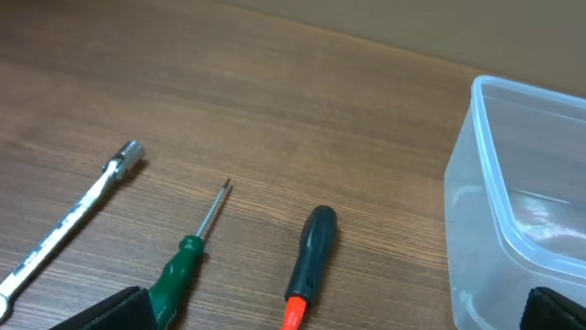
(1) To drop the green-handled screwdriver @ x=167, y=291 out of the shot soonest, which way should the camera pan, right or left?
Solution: right
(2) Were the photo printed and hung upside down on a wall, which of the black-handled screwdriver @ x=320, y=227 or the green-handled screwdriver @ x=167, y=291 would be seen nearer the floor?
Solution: the black-handled screwdriver
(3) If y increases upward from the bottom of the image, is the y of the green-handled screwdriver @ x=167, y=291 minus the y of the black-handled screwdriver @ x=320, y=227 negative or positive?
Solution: negative
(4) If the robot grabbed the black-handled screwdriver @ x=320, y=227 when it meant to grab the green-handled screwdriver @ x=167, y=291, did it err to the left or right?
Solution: right
